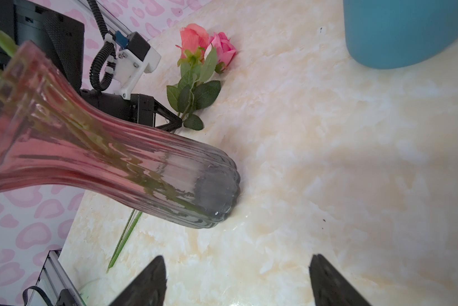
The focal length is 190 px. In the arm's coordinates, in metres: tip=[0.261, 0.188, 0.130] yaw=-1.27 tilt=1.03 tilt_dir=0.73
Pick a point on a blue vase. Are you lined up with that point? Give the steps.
Blue vase: pixel (401, 26)
Where the gripper would land if lowered straight down: (305, 257)
Offset right in the picture ≈ 0.118 m
Offset up in the picture ≈ 0.160 m
Picture right, in the arm's axes = (cos(yaw), sin(yaw)) = (cos(-1.27), sin(-1.27)) = (0.296, -0.955)
Picture up, in the arm's axes = (-sin(yaw), cos(yaw)) = (0.955, 0.296)
Move = offset right · picture right + offset up · picture up = 0.118 · (0.296, -0.955) + 0.160 · (0.955, 0.296) = (0.188, -0.065) m
New position = tip + move = (0.261, 0.188) + (0.188, -0.065) = (0.449, 0.123) m
Distance to move = √(0.188² + (-0.065)²) = 0.199 m
Lined up (within 0.02 m)? 0.199 ≥ 0.02, so no
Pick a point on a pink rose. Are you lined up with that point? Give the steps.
Pink rose: pixel (194, 35)
Where the gripper would land if lowered straight down: (305, 257)
Offset right in the picture ≈ -0.141 m
Offset up in the picture ≈ 0.367 m
Picture right, in the arm's axes = (cos(yaw), sin(yaw)) = (cos(-1.27), sin(-1.27)) = (0.296, -0.955)
Picture up, in the arm's axes = (-sin(yaw), cos(yaw)) = (0.955, 0.296)
Move = offset right · picture right + offset up · picture up = -0.141 · (0.296, -0.955) + 0.367 · (0.955, 0.296) = (0.309, 0.243) m
New position = tip + move = (0.261, 0.188) + (0.309, 0.243) = (0.570, 0.431) m
Distance to move = √(0.309² + 0.243²) = 0.393 m
Lined up (within 0.02 m)? 0.393 ≥ 0.02, so no
